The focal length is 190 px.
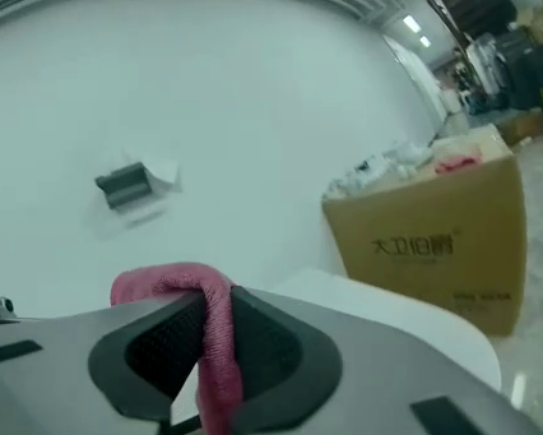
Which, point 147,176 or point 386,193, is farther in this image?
point 386,193

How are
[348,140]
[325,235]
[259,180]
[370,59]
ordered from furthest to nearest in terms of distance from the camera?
[370,59], [348,140], [325,235], [259,180]

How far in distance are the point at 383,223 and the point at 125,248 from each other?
38.66 inches

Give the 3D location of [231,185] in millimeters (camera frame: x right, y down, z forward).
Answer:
(-161, -130, 770)

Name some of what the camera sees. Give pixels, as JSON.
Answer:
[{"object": "toilet lid", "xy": [388, 314]}]

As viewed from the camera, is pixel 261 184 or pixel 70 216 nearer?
pixel 70 216

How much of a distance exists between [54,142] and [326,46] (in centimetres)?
205.4

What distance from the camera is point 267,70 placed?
3.109 ft

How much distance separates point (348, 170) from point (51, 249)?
4.946 feet

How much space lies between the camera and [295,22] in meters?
1.206

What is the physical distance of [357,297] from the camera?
526 mm

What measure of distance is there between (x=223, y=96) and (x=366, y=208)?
2.667 feet

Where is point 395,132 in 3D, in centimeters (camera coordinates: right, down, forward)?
(124.1, -77.8, 170.1)

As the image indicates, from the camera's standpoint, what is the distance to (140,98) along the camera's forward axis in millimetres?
581

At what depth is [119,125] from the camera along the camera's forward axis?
53.6 centimetres

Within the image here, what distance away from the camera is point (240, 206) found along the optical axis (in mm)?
784

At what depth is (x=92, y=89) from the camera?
0.466m

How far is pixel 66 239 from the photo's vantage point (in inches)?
16.82
